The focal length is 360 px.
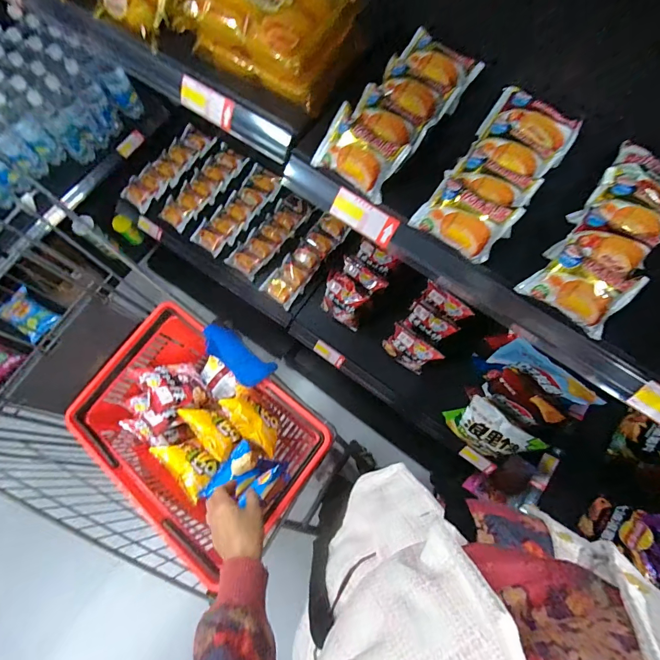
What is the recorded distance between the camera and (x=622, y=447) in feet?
2.925

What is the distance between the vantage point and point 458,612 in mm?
197

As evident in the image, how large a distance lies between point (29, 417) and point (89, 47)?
0.964 m

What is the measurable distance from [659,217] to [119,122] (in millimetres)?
1350

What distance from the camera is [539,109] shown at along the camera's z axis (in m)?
0.470

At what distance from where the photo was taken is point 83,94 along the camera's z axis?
100.2cm

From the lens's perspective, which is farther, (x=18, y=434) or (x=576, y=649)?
(x=18, y=434)

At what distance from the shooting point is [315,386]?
4.294 feet

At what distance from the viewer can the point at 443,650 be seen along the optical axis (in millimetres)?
184

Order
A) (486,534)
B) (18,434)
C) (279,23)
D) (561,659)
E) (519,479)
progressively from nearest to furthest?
(561,659)
(486,534)
(279,23)
(18,434)
(519,479)

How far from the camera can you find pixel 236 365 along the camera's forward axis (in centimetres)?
71.3

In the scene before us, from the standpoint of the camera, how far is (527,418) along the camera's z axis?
82.6cm

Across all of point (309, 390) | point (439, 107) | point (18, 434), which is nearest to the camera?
point (439, 107)

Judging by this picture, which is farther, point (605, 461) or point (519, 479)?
point (519, 479)

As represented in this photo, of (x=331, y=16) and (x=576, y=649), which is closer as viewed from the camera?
(x=576, y=649)

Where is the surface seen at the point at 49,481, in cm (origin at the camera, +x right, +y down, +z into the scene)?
(-52.0, 28.1, 67.7)

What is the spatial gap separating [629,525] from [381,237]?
817 millimetres

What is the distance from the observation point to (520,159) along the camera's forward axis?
440 mm

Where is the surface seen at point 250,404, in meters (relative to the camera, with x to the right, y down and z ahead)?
(-0.162, 0.154, 0.748)

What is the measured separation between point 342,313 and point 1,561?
1.821 m

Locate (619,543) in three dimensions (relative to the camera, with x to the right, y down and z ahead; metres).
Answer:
(0.602, 0.444, 0.758)

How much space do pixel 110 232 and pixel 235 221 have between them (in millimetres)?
526

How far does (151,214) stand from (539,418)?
1154mm
